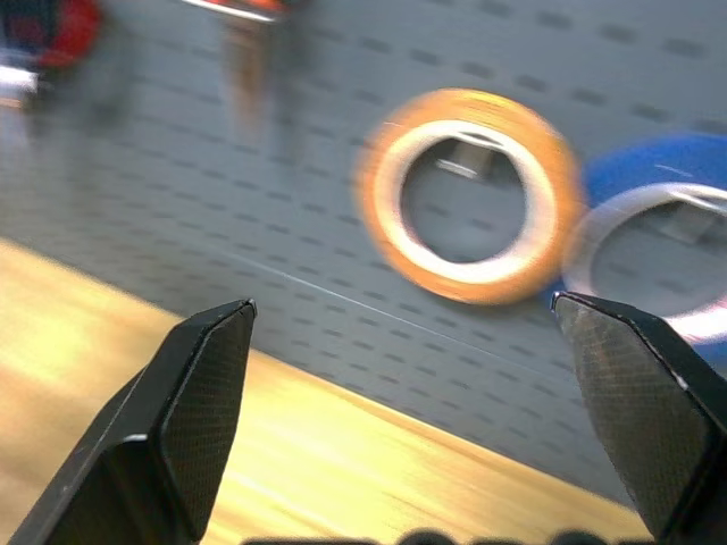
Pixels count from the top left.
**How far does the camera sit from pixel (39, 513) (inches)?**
2.1 in

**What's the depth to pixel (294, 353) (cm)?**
35.3 cm

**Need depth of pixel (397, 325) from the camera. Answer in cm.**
29.2 cm

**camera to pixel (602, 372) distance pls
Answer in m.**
0.087 m

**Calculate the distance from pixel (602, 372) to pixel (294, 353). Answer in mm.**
287 mm

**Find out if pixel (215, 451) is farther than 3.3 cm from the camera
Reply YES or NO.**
YES

